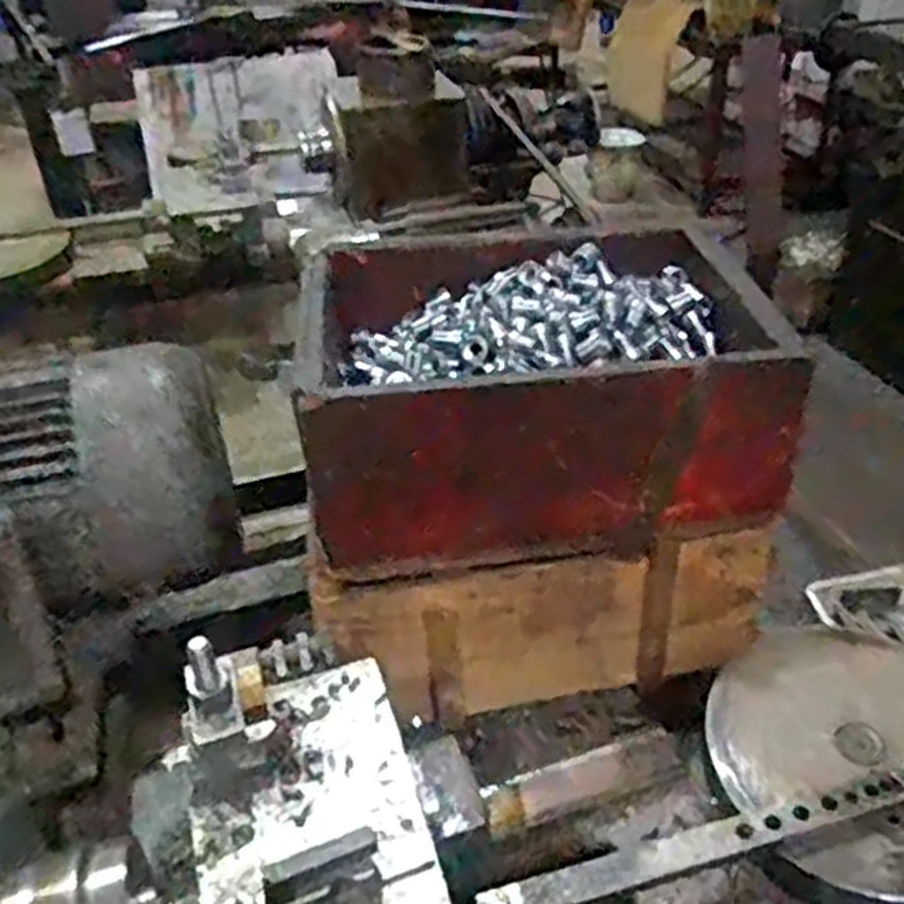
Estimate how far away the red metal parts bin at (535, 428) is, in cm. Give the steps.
Endpoints: (294, 422), (812, 357)
True size ≈ 41.5 cm
Apparent size = √((812 − 294)² + (422 − 357)²) = 522 px
Focal length ≈ 920 px
Depth = focal length × true size / apparent size = 920 × 41.5 / 522 = 73.1 cm
